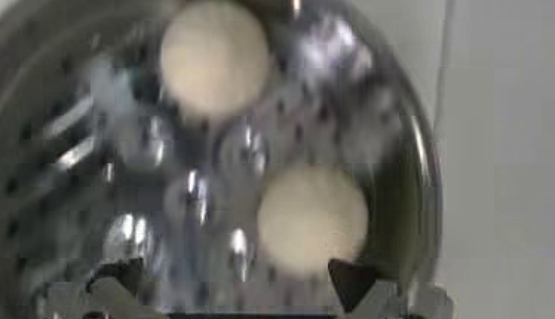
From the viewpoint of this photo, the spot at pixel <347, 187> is 0.34 m away.
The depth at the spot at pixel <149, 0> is 0.34 m.
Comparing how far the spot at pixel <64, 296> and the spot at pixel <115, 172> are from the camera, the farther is the spot at pixel <115, 172>.
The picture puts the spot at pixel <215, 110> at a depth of 0.34 m.
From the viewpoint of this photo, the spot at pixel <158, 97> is 0.34 m away.
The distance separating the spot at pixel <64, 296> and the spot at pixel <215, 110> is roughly 0.19 m.
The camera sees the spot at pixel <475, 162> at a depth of 0.58 m.
